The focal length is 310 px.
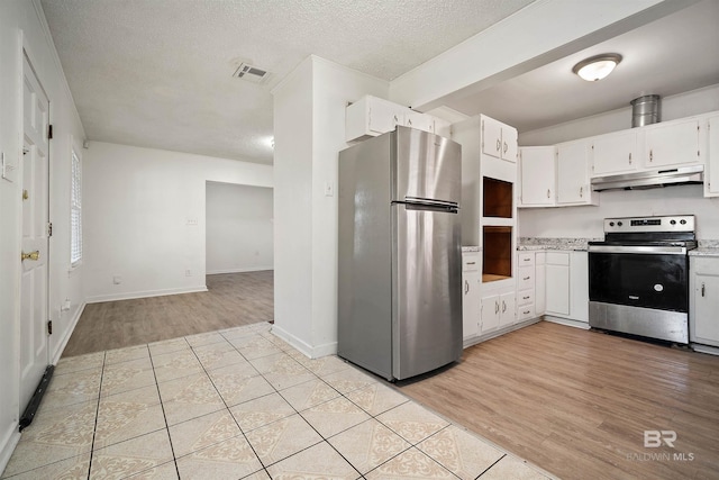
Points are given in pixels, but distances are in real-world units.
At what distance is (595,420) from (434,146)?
196 cm

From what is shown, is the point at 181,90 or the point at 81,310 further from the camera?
the point at 81,310

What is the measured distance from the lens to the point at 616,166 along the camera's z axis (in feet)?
11.3

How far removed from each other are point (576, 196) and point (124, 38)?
475 centimetres

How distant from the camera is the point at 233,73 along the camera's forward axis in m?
2.96

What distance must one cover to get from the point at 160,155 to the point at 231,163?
1238mm

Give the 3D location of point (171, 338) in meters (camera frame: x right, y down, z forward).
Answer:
(-1.89, 1.00, 3.15)

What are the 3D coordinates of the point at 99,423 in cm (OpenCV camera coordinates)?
(-143, 101, 172)

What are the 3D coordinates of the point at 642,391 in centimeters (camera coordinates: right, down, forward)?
(189, 101, 209)

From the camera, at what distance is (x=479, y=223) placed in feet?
9.92

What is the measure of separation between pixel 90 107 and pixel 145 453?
409 cm

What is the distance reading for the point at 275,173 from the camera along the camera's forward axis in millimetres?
3285

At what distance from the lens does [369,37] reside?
7.88 feet

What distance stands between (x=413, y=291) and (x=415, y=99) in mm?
1816

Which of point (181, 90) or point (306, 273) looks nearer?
point (306, 273)

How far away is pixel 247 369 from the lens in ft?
7.95

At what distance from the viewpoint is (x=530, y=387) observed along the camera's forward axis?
2.17 metres

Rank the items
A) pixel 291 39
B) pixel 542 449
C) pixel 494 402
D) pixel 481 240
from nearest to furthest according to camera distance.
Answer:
pixel 542 449 → pixel 494 402 → pixel 291 39 → pixel 481 240

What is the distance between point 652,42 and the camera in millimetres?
2461

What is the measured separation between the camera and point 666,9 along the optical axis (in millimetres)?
1671

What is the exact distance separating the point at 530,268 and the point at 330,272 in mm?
2405

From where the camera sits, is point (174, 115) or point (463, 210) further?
point (174, 115)

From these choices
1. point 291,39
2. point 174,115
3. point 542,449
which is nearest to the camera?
point 542,449
